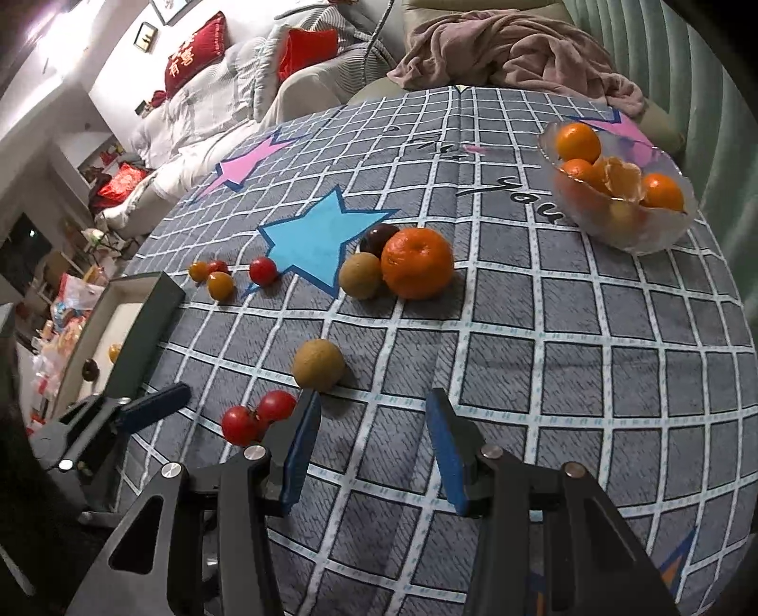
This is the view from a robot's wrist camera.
**Question:** Making a collage where they overlap and the real depth order is kept, which of the tan round fruit at <319, 365> or the lone red tomato at <263, 271> goes in front?
**Answer:** the tan round fruit

**Question:** If the photo were rotated 90 degrees counterclockwise, would the dark plum appear below or above the lone red tomato at <263, 271>?
**Answer:** above

**Question:** When a scanner sweeps this picture from top to bottom, does it reach the lone red tomato at <263, 271> earlier than the tan round fruit at <319, 365>?
**Answer:** yes

